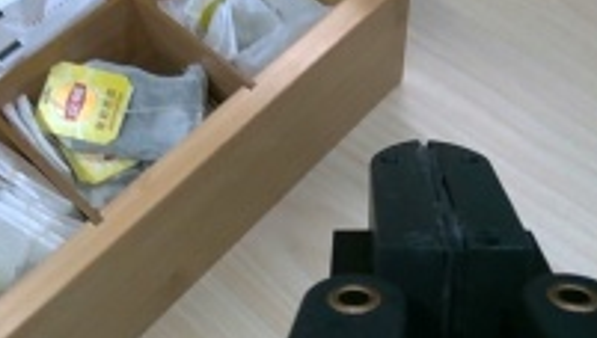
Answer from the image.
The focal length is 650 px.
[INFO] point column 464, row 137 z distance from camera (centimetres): 30.3
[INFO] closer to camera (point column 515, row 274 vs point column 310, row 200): point column 515, row 274
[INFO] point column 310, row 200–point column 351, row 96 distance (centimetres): 5.1
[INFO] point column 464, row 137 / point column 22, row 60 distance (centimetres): 19.1
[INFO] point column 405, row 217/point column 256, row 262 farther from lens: point column 256, row 262
